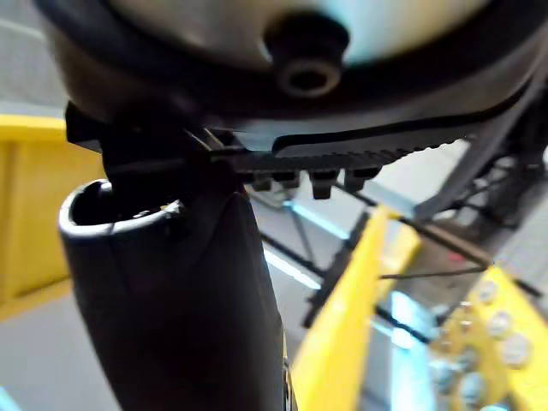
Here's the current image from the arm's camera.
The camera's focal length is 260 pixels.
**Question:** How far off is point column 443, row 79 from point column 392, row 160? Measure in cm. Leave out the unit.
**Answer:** 2.9

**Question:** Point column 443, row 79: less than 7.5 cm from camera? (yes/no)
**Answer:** Yes.

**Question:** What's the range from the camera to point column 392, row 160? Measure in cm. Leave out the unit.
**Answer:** 7.5

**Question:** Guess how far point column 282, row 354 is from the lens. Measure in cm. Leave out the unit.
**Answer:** 8.8

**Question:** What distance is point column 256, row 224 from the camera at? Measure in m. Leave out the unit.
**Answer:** 0.072

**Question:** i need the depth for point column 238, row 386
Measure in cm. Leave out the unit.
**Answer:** 6.6

